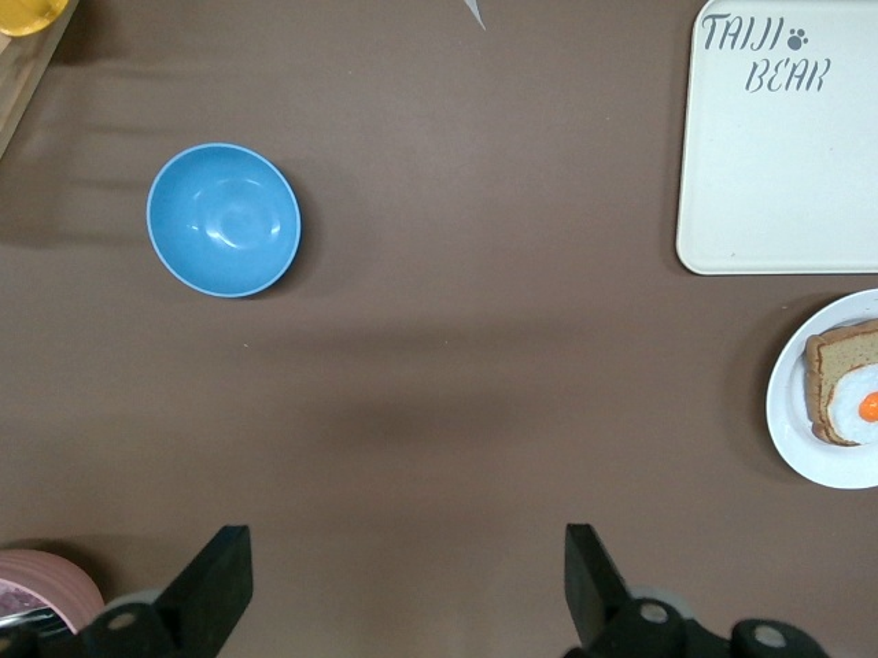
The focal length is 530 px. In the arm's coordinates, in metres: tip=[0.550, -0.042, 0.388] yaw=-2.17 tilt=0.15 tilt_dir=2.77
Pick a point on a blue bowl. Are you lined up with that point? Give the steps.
Blue bowl: at (224, 222)
Where the gripper would land: (419, 306)
Offset right in the picture ~ -0.184 m
Offset up in the picture ~ 0.089 m
Picture right, in the arm's axes = (cos(yaw), sin(yaw)) = (cos(-2.17), sin(-2.17)) = (-0.564, -0.826)
Picture up, in the arm's axes = (-sin(yaw), cos(yaw)) = (0.826, -0.564)
Move = offset right * picture right + offset up * picture up = -0.184 * (-0.564, -0.826) + 0.089 * (0.826, -0.564) = (0.177, 0.102) m
Target = tip + move = (0.550, -0.042) + (0.177, 0.102) = (0.727, 0.060) m
Length of the move = sqrt(0.177**2 + 0.102**2) = 0.204 m
Lined up (within 0.02 m)? 0.204 >= 0.02, so no
